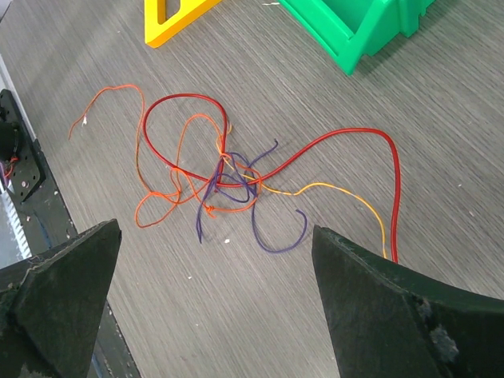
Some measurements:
Input: Does the green compartment tray near (370, 27) lie closer than 9 centimetres to the tips of the claw? Reply YES or NO.
Output: NO
